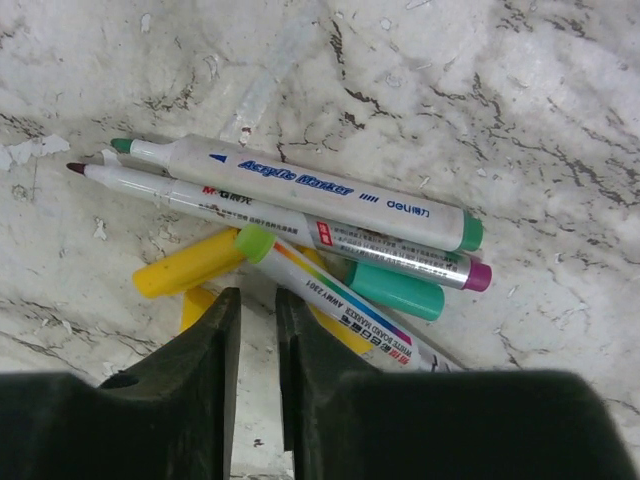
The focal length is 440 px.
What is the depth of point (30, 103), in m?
0.133
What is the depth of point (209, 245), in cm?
14.1
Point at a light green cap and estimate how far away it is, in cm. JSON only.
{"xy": [255, 243], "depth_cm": 12.5}
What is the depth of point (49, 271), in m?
0.163
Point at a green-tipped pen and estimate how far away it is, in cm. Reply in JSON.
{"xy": [303, 190], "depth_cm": 12.4}
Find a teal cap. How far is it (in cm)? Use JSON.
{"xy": [393, 290], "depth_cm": 13.2}
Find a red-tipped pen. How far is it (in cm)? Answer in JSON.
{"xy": [273, 222], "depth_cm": 12.9}
